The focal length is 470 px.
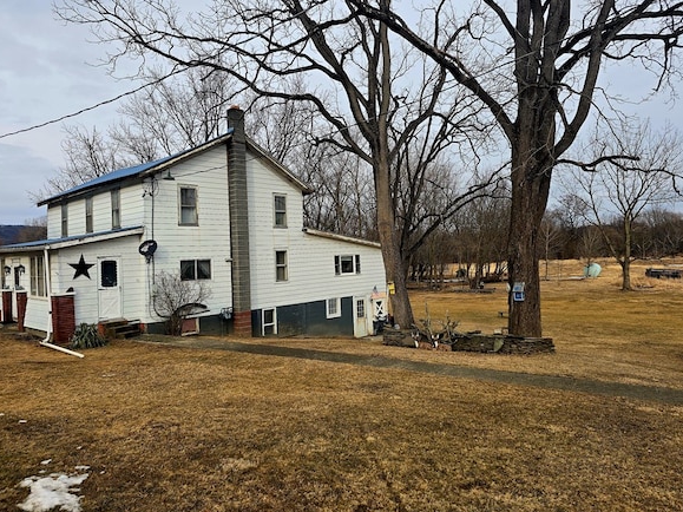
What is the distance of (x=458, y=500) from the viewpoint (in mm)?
3599

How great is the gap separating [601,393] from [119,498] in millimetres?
6114

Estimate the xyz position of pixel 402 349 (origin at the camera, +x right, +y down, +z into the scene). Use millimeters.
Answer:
(1543, 2360, 12010)

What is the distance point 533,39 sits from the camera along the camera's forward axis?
1191 centimetres

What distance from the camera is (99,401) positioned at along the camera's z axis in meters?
6.47

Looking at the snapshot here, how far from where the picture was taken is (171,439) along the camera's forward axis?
4.91m

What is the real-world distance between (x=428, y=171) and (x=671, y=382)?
34011mm

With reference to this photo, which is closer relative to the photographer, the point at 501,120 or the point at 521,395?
the point at 521,395

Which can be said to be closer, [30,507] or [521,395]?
[30,507]

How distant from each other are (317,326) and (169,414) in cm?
1418

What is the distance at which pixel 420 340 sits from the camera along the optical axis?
44.3ft

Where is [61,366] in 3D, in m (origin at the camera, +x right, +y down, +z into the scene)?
(-5.49, 2.16, 9.23)

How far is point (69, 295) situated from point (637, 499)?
12.9m

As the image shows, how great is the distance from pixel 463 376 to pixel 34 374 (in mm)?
7451

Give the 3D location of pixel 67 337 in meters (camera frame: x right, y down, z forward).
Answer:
(-7.18, 2.15, 12.32)

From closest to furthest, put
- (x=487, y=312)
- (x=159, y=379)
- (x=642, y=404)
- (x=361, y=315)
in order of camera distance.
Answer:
(x=642, y=404), (x=159, y=379), (x=361, y=315), (x=487, y=312)

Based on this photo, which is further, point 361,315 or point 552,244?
point 552,244

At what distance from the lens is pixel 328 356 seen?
991 centimetres

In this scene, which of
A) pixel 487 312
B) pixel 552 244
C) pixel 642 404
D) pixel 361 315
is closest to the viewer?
pixel 642 404

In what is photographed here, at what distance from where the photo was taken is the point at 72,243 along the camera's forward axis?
1232 centimetres

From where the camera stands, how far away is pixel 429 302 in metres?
37.4

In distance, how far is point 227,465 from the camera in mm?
4244

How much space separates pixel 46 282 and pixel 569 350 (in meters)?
14.6
